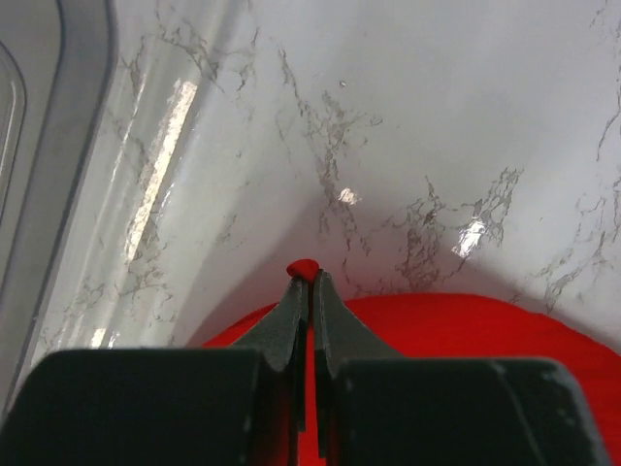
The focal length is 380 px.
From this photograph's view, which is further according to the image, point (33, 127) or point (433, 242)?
point (433, 242)

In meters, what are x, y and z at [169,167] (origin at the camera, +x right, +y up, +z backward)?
(-0.075, 0.034, -0.194)

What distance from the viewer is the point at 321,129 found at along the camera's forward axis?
19.4 centimetres

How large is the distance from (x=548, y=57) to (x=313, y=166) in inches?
5.17

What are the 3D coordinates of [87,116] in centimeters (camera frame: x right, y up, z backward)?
(-10.9, 5.6, -18.0)

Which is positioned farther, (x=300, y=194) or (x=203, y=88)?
(x=300, y=194)

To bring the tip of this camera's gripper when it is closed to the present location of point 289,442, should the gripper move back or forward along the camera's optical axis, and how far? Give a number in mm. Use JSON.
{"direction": "back", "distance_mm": 84}

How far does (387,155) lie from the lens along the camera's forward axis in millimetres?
203

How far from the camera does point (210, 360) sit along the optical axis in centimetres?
3.3

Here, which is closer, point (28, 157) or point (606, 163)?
point (28, 157)

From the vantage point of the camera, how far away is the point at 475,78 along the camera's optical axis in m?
0.191

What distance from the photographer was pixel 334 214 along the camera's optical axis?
213 millimetres

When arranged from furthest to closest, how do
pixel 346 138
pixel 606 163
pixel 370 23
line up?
1. pixel 606 163
2. pixel 346 138
3. pixel 370 23

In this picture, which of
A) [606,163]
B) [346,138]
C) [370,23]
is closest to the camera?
[370,23]

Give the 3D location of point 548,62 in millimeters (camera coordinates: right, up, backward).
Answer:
(119, 88, -192)

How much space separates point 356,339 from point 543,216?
0.197m

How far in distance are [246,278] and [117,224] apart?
7.6 cm

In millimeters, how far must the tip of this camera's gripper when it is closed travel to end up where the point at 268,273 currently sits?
80

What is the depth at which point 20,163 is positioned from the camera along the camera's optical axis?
0.607ft

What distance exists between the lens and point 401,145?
20.1cm

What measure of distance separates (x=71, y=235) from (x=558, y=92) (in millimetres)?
270

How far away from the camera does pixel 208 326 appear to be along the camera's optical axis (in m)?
0.235

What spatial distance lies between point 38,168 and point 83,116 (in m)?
0.037

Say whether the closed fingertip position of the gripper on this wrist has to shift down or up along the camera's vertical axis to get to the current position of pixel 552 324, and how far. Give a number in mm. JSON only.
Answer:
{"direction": "down", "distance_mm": 44}

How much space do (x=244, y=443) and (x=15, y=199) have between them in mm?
219

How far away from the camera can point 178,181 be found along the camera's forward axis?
0.197 meters

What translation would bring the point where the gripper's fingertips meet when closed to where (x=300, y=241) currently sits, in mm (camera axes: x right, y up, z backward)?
(-7, 15, -69)
